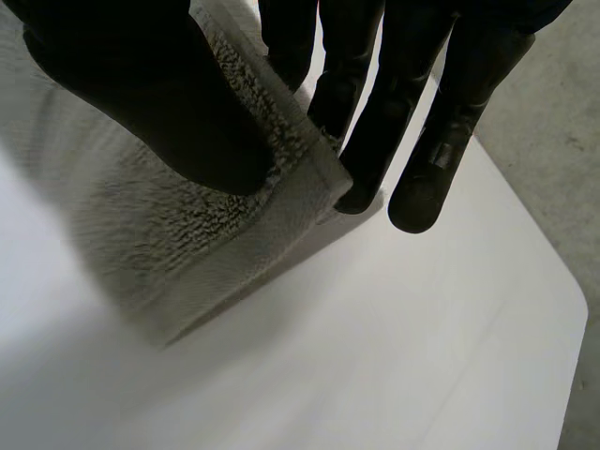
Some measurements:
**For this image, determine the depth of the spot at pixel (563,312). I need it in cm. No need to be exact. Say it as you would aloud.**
Fifty-four centimetres.

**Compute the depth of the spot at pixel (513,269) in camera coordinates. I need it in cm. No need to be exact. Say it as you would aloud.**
Fifty-three centimetres.

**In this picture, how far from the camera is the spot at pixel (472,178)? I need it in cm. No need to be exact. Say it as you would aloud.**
Fifty-seven centimetres.

